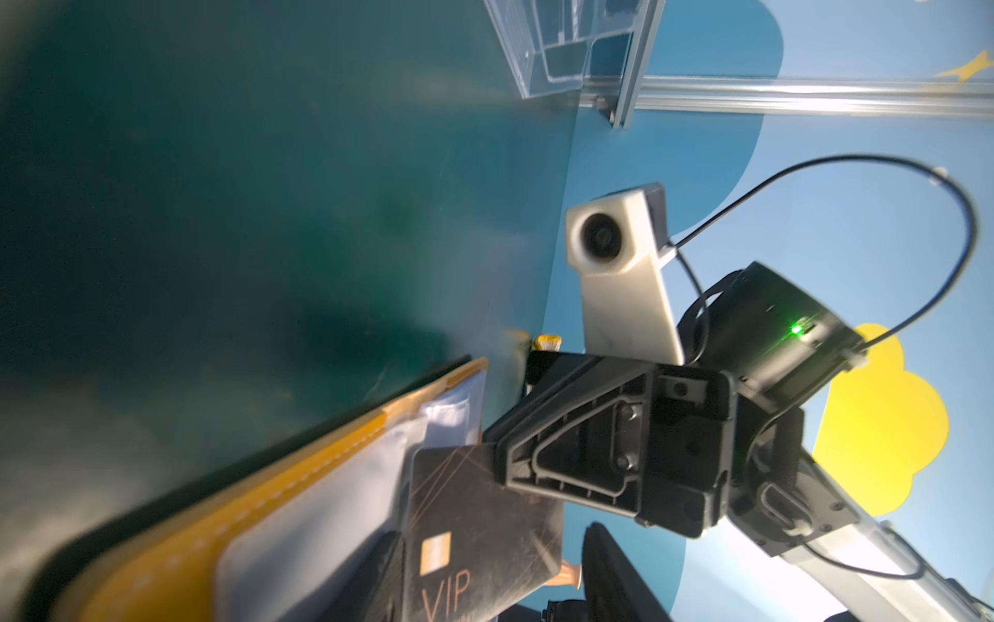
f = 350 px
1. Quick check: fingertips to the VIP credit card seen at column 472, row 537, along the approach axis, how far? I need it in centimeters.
1.5 centimeters
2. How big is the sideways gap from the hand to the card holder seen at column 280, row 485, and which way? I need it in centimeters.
Left by 3.4 centimeters
